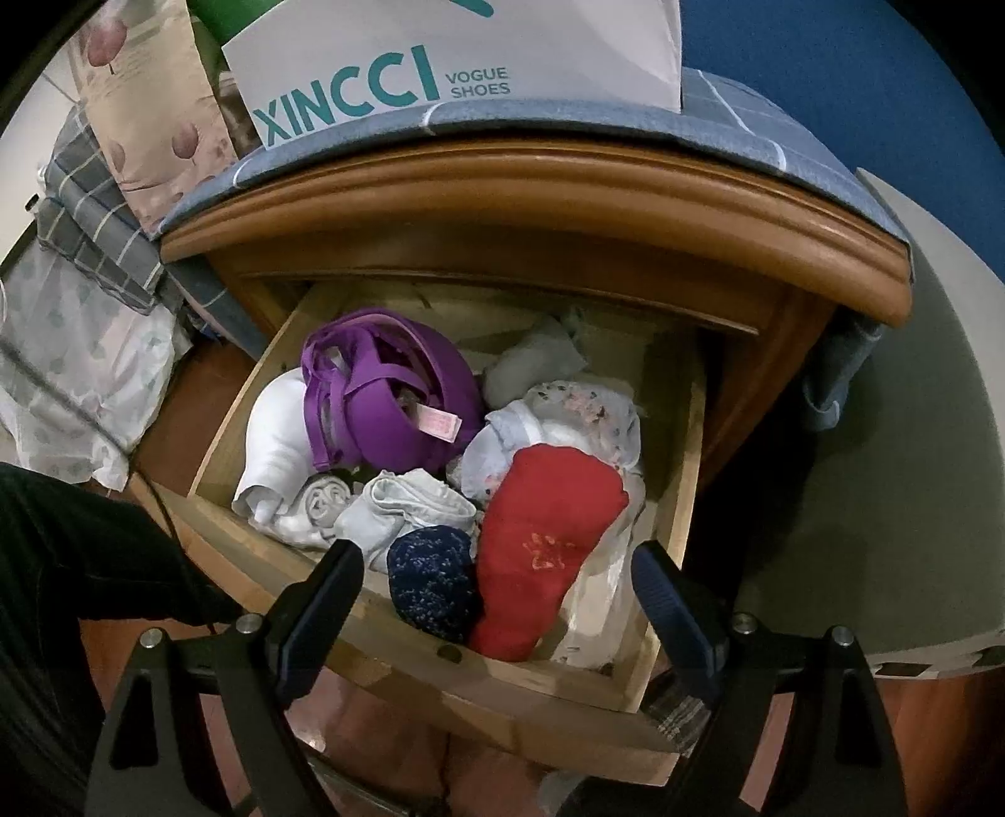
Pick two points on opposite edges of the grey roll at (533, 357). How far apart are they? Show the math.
Actual span ≈ 6.9 cm
Endpoints: (483, 379), (578, 338)
Span in the image = √((578 - 483)² + (379 - 338)²) = 103 px
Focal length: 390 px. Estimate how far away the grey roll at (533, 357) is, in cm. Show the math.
Distance from the camera = focal length · actual span / span in the image = 390 · 6.9 / 103 = 26.1 cm
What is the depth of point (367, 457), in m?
0.247
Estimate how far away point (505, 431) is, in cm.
23.3
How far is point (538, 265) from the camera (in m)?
0.172
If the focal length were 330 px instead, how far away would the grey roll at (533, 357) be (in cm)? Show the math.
Distance from the camera = focal length · actual span / span in the image = 330 · 6.9 / 103 = 22.1 cm
